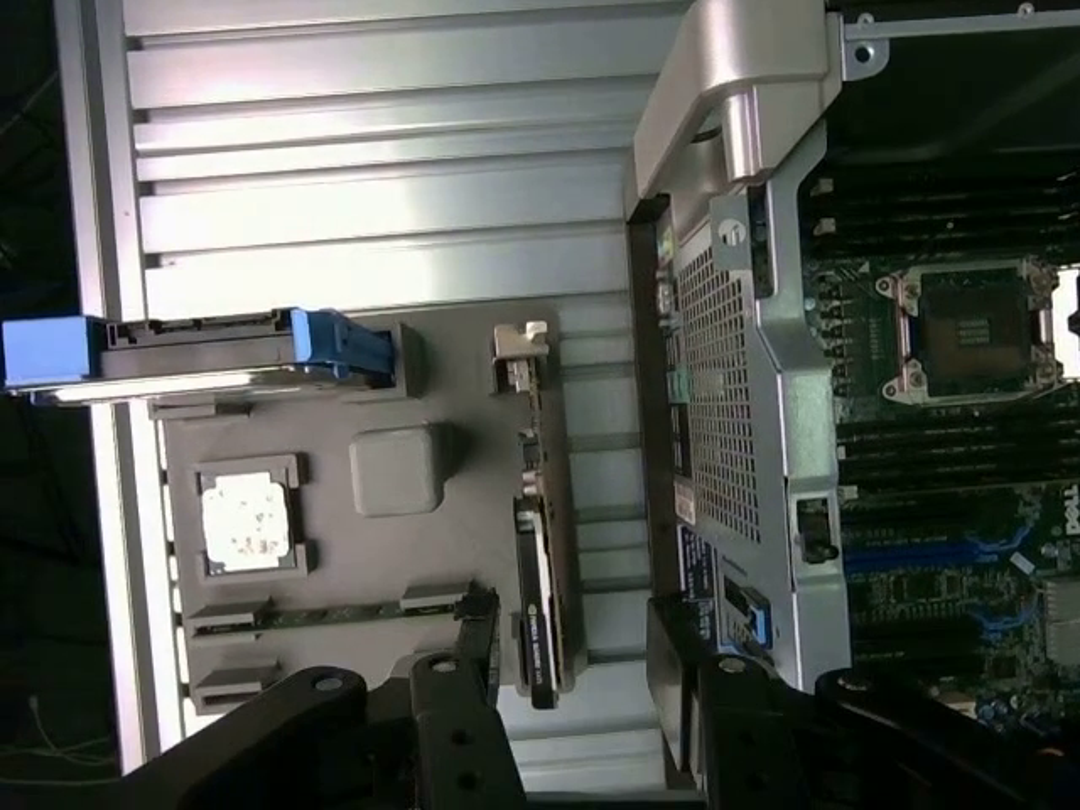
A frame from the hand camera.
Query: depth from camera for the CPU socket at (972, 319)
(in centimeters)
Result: Approx. 35.0cm.
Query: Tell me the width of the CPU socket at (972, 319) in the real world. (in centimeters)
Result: Approx. 8.2cm.
